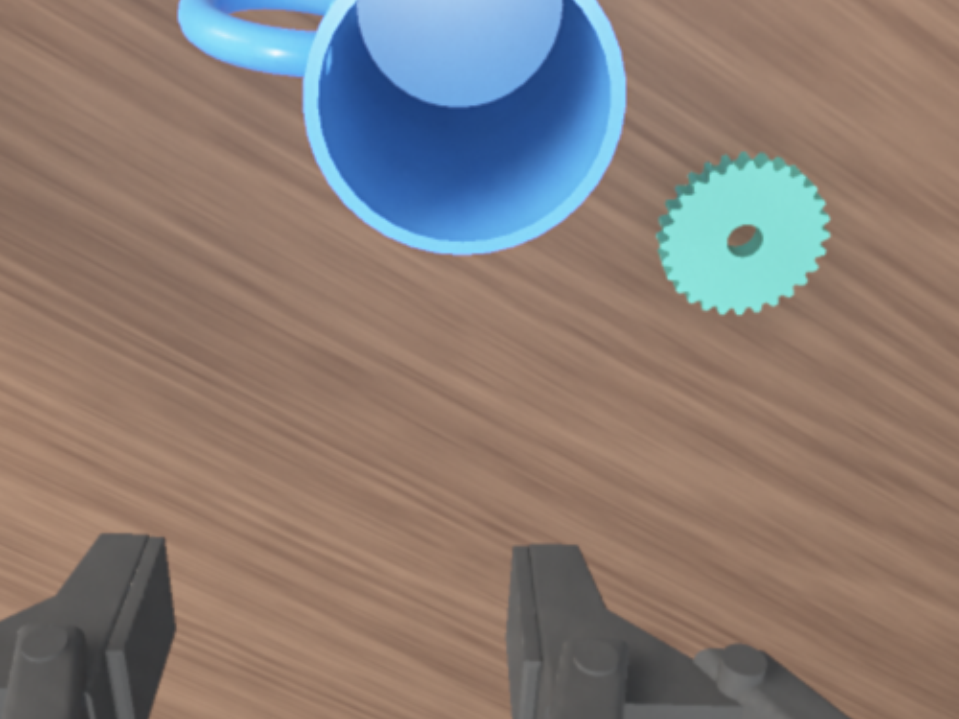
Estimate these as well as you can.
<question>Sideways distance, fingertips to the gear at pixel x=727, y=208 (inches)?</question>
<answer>4.2in right</answer>
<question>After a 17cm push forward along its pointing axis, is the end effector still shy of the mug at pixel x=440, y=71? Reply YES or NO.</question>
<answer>YES</answer>
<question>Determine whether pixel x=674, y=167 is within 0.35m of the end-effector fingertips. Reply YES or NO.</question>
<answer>YES</answer>
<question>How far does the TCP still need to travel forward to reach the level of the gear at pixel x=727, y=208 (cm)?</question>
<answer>about 22.1cm</answer>
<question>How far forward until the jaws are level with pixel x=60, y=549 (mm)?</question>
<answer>about 234mm</answer>
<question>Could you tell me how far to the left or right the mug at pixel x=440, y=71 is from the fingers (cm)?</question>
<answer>1.3cm right</answer>
